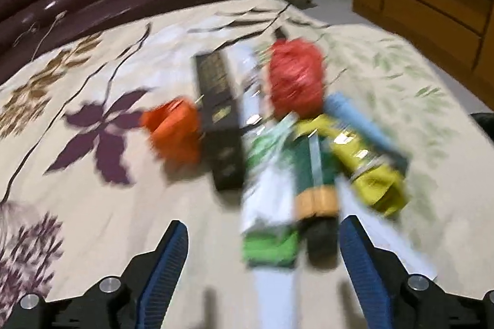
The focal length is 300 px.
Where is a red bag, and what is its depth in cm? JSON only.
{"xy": [297, 74], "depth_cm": 20.4}
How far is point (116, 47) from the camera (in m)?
0.396
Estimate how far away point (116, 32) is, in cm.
45.4
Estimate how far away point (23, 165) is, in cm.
21.6
